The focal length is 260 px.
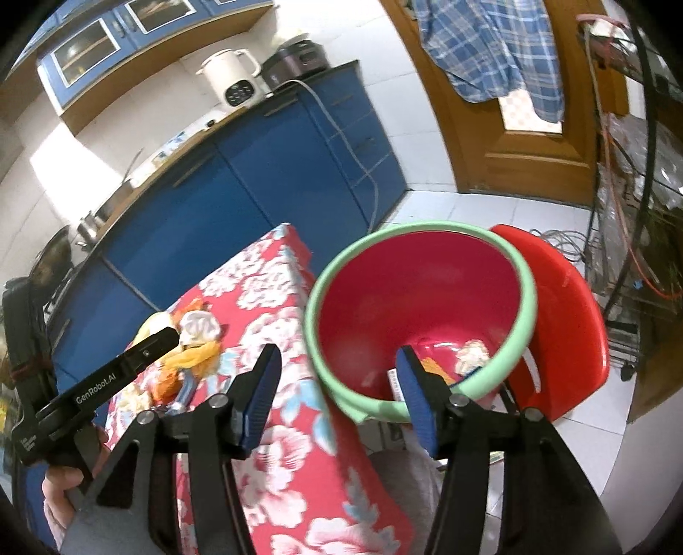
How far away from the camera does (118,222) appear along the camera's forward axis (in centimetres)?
51.2

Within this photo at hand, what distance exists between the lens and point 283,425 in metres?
0.204

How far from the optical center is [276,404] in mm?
224

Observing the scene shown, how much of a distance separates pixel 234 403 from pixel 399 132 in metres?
1.340

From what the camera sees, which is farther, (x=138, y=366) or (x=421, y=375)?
(x=138, y=366)

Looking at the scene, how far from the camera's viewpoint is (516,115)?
2.255ft

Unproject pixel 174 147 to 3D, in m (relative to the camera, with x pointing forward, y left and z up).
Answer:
(0.911, 0.758, 0.619)

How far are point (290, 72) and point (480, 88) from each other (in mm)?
813

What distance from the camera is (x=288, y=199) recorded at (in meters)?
0.886

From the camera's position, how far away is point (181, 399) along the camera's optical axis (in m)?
0.269

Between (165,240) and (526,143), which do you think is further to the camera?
(526,143)

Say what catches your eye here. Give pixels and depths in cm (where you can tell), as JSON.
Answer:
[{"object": "orange wrapper", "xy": [436, 369]}, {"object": "crumpled paper", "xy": [472, 354], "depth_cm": 37.7}, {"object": "red plastic stool", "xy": [568, 320]}, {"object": "red bucket", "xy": [418, 290], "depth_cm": 39.5}]

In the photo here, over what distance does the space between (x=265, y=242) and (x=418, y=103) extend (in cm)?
97.6

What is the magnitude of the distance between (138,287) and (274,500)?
0.707 metres

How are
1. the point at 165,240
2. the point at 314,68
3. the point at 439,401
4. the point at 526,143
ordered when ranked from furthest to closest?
the point at 314,68 > the point at 526,143 > the point at 165,240 > the point at 439,401

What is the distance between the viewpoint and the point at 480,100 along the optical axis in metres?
0.710

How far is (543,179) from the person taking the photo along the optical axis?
2.642 ft

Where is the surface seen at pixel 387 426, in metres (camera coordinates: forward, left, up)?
(0.409, -0.085, -0.254)
